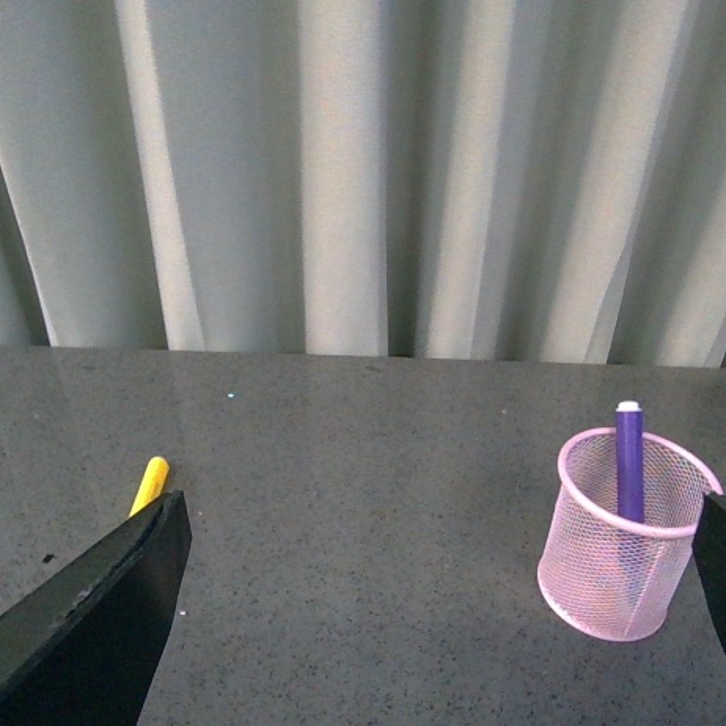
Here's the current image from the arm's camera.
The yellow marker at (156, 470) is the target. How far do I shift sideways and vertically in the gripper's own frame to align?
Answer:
17.5 cm to the left / 22.0 cm down.
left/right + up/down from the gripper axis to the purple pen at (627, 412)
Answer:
13.8 cm to the right / 12.9 cm down.
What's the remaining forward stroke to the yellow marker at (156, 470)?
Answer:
About 29.7 cm.
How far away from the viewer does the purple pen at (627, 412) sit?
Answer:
About 36.9 cm.
